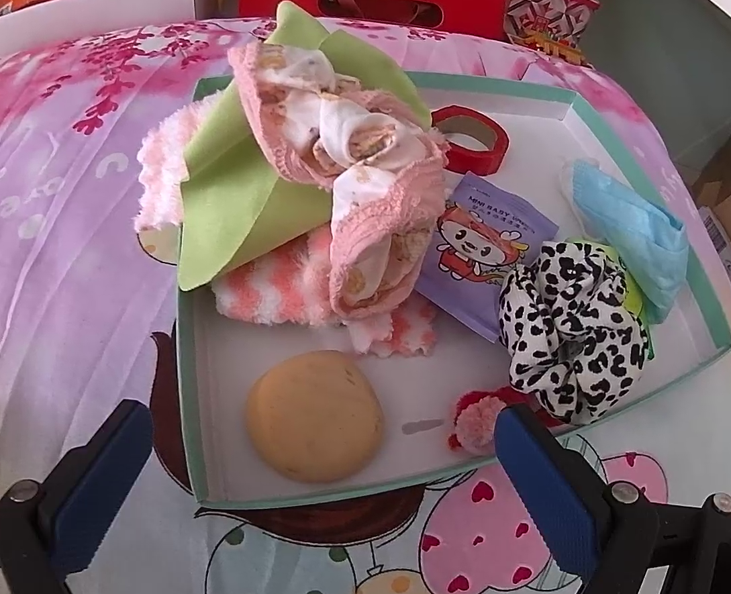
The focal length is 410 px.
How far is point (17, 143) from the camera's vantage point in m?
0.198

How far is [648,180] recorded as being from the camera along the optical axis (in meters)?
0.241

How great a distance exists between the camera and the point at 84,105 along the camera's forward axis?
8.86 inches

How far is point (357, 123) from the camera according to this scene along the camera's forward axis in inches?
4.11

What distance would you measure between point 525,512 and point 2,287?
273 mm

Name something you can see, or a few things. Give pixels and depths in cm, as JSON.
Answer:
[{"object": "fuzzy striped cloth", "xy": [273, 297], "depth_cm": 15.4}]

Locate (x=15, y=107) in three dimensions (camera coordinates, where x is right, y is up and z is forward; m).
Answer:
(-0.276, 0.153, 0.214)

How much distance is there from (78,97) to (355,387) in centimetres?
28.9

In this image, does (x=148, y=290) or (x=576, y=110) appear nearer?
(x=148, y=290)

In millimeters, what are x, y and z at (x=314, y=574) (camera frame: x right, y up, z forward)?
(-16, -105, 129)

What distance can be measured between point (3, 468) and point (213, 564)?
102 mm

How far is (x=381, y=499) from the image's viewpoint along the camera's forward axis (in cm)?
14.8

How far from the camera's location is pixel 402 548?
139 mm

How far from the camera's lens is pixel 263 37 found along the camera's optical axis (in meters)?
0.295

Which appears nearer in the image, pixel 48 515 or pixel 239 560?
pixel 48 515

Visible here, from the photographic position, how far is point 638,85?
2.728 ft

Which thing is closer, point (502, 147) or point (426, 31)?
point (502, 147)

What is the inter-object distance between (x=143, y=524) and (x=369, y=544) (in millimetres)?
87
